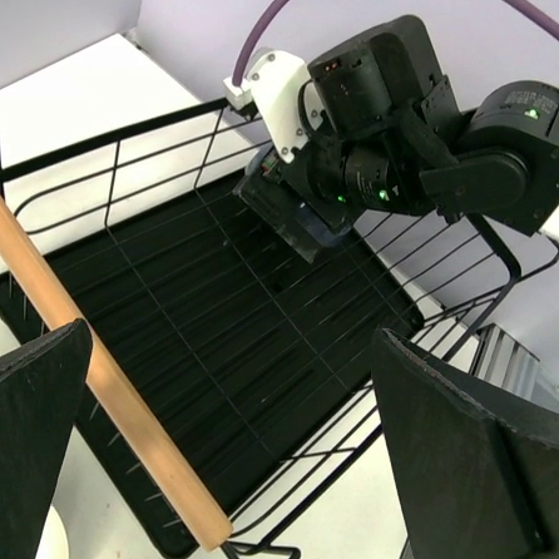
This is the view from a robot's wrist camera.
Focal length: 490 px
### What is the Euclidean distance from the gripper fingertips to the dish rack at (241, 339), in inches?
14.9

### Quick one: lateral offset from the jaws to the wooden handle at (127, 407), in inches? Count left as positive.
2.3

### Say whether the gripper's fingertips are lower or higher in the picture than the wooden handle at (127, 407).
higher

